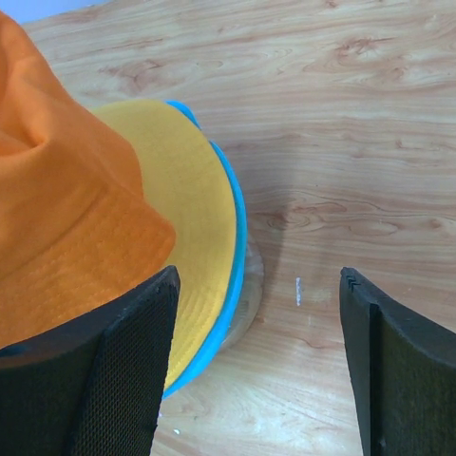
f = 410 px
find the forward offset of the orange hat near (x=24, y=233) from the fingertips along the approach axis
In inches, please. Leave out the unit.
1.8
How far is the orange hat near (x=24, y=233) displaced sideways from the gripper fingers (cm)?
12.0 left
